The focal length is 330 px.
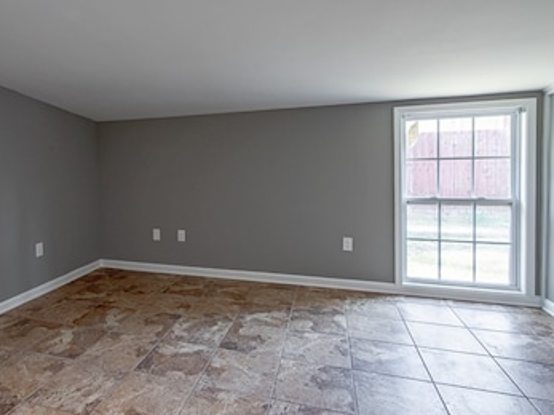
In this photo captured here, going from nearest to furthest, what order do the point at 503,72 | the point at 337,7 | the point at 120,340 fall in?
the point at 337,7, the point at 120,340, the point at 503,72

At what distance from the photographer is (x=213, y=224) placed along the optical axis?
3860mm

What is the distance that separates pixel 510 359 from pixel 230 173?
2.65 meters

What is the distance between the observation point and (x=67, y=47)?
1749mm

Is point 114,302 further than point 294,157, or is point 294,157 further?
point 294,157

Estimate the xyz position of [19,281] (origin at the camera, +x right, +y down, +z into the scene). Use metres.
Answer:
(-2.42, 0.70, 2.70)

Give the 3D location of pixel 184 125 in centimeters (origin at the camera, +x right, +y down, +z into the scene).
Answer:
(-116, -100, 373)

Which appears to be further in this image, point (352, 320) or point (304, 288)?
point (304, 288)

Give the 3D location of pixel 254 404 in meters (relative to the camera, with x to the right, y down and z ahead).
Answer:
(-0.17, 1.01, 1.88)

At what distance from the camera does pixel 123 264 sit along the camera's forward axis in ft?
13.1

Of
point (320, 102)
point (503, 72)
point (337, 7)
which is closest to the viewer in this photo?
point (337, 7)

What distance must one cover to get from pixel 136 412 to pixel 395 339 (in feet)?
6.13

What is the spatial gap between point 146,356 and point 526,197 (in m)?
3.51

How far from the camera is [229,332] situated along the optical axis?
103 inches

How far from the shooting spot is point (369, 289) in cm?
379

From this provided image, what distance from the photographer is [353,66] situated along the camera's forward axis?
2472mm

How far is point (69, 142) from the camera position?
3.25 metres

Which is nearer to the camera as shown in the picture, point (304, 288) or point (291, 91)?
point (291, 91)

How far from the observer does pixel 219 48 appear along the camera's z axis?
6.54 ft

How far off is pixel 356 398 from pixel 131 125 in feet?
11.4

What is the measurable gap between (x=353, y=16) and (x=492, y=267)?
9.74ft

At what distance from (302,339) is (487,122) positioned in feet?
8.86

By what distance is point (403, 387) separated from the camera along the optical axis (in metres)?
2.22
